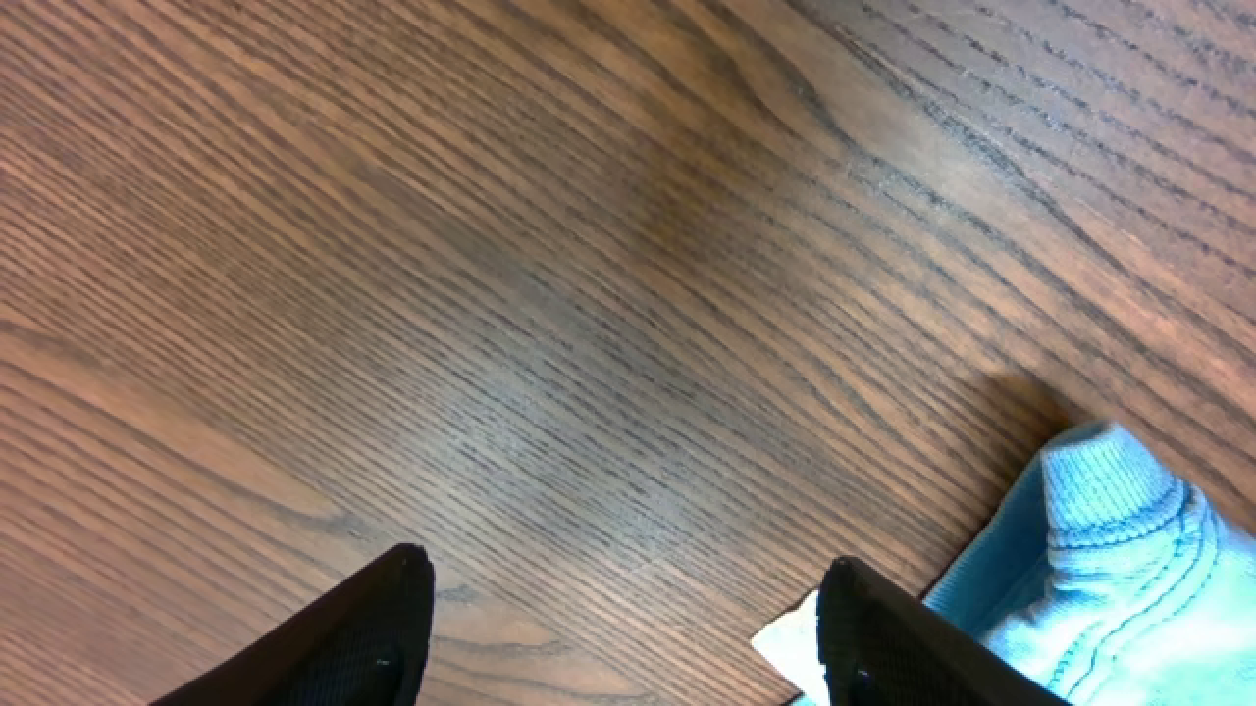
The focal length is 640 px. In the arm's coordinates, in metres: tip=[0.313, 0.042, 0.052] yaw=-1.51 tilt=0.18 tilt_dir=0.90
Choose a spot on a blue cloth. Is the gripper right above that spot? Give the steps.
Blue cloth: at (1101, 581)
Spot straight below the gripper: (661, 415)
Gap right in the picture ≈ 0.092 m
Gap up in the picture ≈ -0.022 m
Picture right, in the arm's axes = (cos(yaw), sin(yaw)) = (cos(-1.51), sin(-1.51)) = (0.061, -0.998)
Picture up, in the arm's axes = (-sin(yaw), cos(yaw)) = (0.998, 0.061)
Move = gap right · picture right + gap up · picture up = 0.092 · (0.061, -0.998) + (-0.022) · (0.998, 0.061) = (-0.016, -0.093) m
Target = tip + move = (0.313, 0.042) + (-0.016, -0.093) = (0.297, -0.051) m
Distance to move = √((-0.016)² + (-0.093)²) = 0.094 m
Lined up (within 0.02 m)? 0.094 ≥ 0.02, so no
